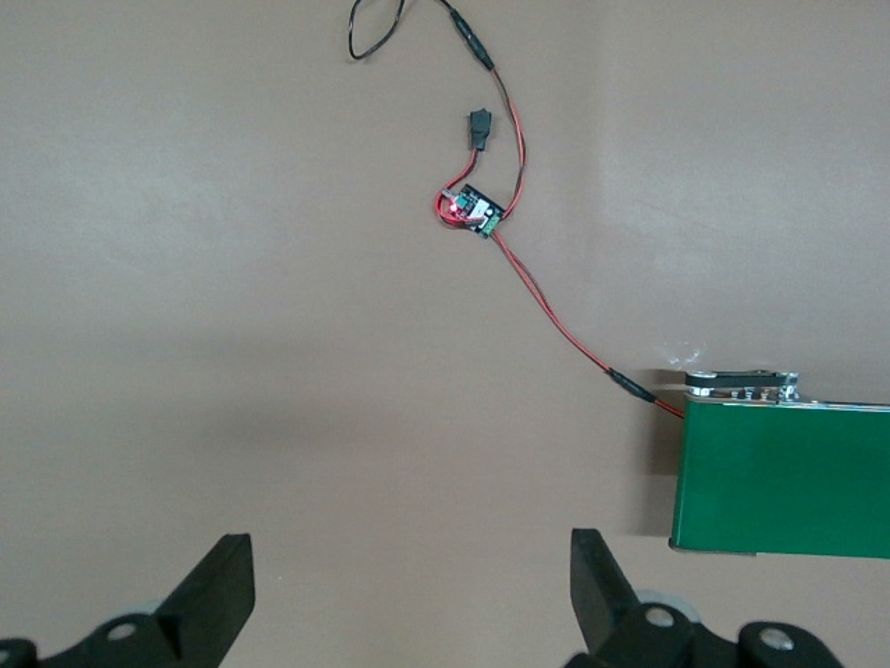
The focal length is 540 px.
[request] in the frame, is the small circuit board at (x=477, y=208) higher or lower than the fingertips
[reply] higher
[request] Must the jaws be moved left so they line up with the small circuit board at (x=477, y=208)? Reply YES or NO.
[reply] NO
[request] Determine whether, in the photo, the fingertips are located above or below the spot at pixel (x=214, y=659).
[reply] above
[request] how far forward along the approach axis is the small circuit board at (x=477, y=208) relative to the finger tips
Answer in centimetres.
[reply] 40
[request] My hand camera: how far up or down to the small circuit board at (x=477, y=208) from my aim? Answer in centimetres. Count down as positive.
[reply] -16
